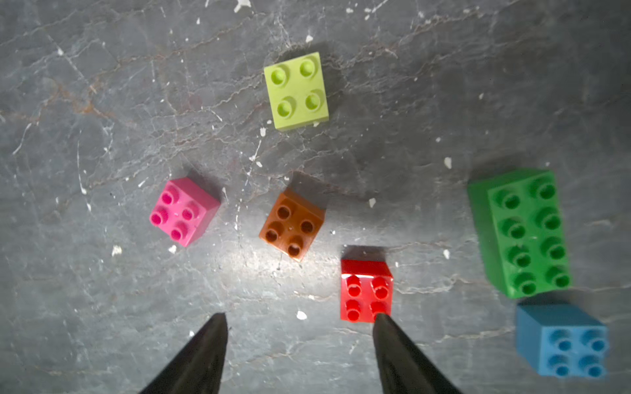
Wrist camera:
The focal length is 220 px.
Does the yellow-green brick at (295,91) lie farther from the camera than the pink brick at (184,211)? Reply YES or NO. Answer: NO
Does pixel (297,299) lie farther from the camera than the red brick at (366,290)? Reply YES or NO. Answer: YES
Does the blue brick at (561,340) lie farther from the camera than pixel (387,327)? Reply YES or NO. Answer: YES
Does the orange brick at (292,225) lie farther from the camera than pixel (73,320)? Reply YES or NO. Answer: NO
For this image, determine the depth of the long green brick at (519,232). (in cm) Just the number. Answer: 12.1
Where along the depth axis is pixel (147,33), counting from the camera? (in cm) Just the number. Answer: 14.7
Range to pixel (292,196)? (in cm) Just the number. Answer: 14.3
